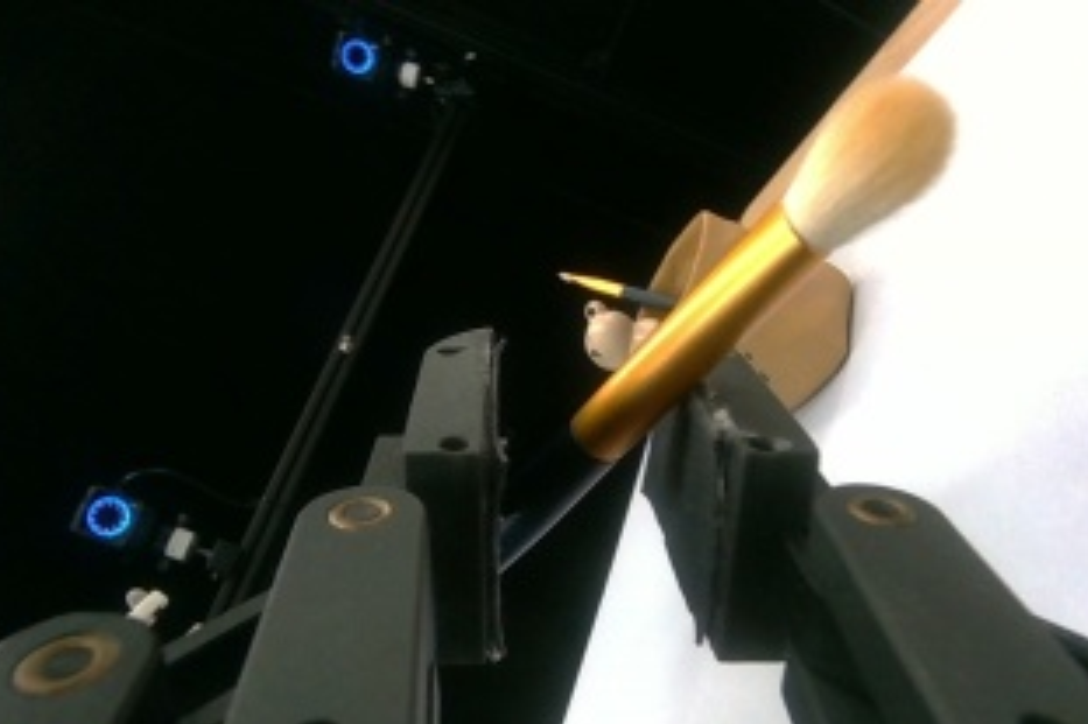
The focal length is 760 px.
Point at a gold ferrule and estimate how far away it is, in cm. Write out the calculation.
Location: (767, 260)
Endpoints: (582, 449), (795, 236)
Span in the image = sqrt((795 - 582)^2 + (449 - 236)^2) = 301 px
Real span: about 3.7 cm
Distance = focal length * real span / span in the image = 760 * 3.7 / 301 = 9.3 cm
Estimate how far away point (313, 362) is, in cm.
117.3
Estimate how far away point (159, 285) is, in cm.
112.8
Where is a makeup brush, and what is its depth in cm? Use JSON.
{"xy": [893, 159], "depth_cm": 7.3}
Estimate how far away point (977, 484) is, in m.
0.22
